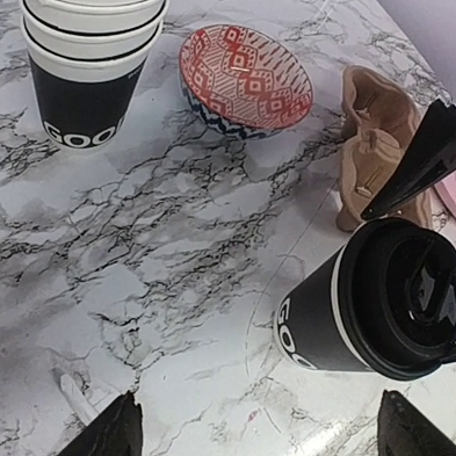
1. If a rail moved the gripper sideways until it reached the brown cup carrier, would it carry the gripper right or left in the camera image?
Right
2. If the robot's leftward approach in the camera view was meant to end in line with the brown cup carrier, which error did it make, overshot or stopped short?
Overshot
